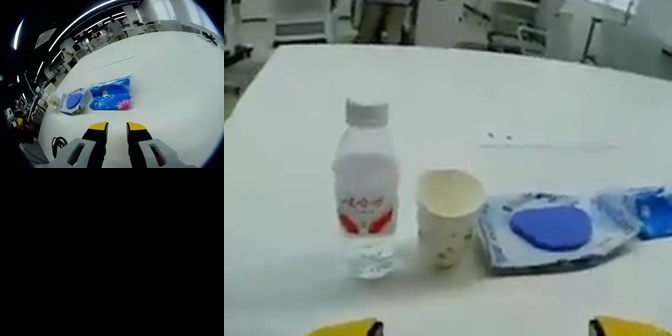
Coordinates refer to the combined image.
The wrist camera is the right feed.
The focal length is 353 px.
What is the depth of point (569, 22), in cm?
314.3
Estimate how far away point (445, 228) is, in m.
0.316
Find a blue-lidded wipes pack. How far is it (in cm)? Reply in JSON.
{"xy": [551, 230], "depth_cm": 42.1}
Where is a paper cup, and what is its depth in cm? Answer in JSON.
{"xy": [446, 215], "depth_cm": 30.7}
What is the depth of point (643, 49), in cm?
176.0
